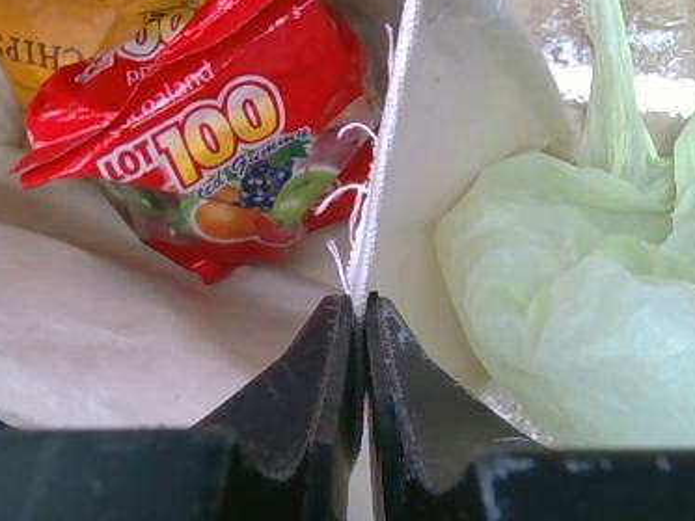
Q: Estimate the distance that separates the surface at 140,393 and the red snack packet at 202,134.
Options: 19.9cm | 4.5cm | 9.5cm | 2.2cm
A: 9.5cm
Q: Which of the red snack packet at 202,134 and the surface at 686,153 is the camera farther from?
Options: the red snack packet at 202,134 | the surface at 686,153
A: the surface at 686,153
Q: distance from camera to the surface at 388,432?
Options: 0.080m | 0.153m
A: 0.080m
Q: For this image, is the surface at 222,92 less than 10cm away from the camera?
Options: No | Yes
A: No
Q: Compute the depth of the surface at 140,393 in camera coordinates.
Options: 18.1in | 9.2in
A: 9.2in
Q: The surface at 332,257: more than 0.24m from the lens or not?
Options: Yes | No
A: Yes
